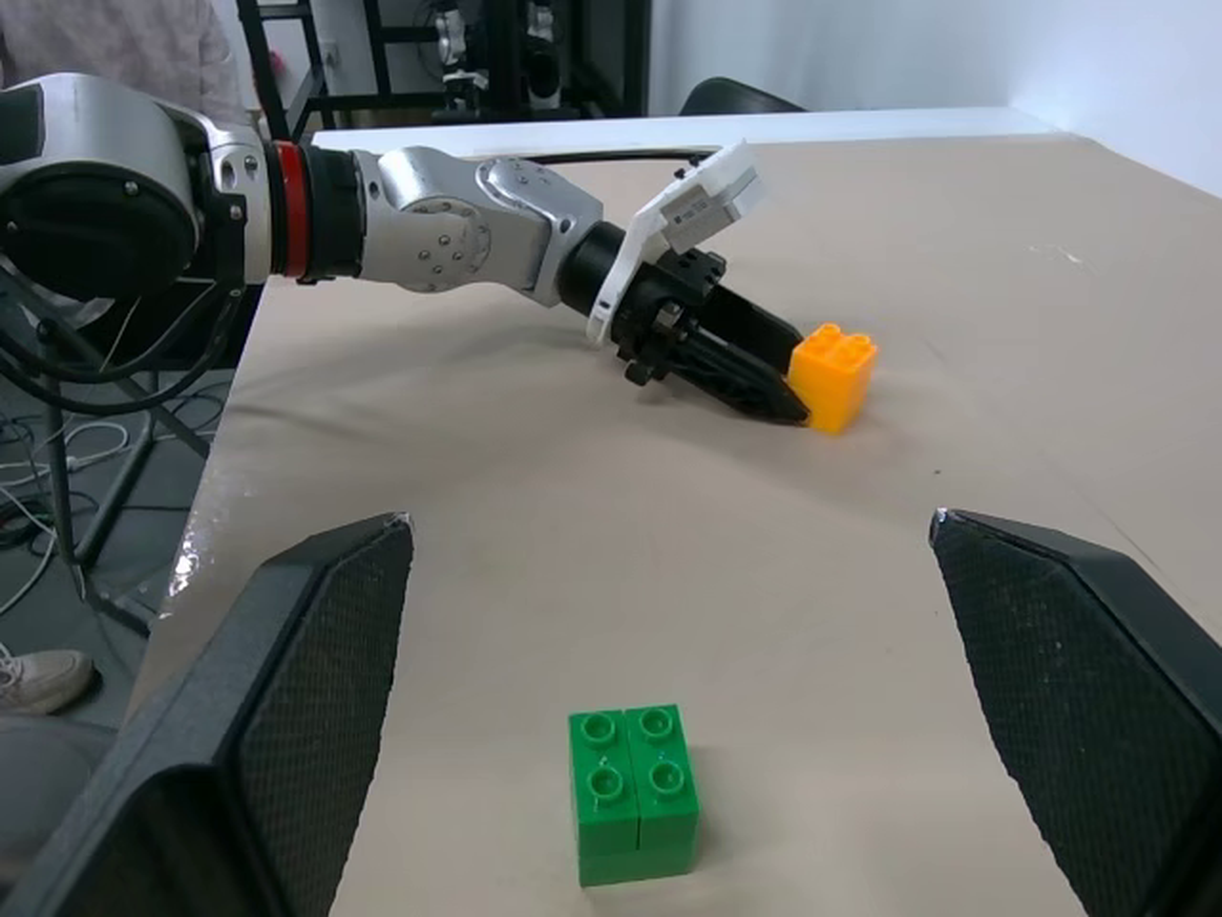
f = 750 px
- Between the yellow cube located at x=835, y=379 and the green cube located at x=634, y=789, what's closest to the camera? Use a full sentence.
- Of the yellow cube located at x=835, y=379 and the green cube located at x=634, y=789, the shallower in depth is the green cube.
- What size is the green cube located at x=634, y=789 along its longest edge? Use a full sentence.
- Measured end to end, the green cube located at x=634, y=789 is approximately 4.6 cm.
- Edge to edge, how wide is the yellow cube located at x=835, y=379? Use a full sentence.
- Side to side, the width of the yellow cube located at x=835, y=379 is about 4.0 cm.
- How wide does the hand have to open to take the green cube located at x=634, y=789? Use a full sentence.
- The width of the green cube located at x=634, y=789 is 3.2 cm.
